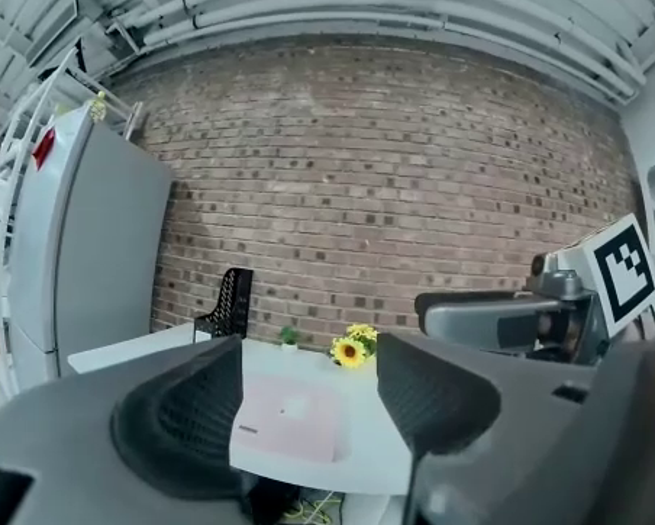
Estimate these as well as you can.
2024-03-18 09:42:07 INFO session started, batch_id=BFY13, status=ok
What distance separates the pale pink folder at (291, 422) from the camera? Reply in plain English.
40.7 cm or so.
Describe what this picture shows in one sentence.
A robot gripper's view shows a white table with a pale pink mat-like item, a black perforated item, a small green plant and yellow flowers, in front of a brick wall with a grey refrigerator to the left.
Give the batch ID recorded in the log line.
BFY13
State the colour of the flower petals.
The flower petals are yellow.
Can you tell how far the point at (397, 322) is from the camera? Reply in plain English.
The depth is 90.1 cm.
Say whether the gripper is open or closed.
It is open.
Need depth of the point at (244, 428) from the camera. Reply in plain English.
Its depth is about 36.2 cm.
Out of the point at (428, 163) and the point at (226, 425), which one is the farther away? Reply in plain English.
The farther one is the point at (428, 163).
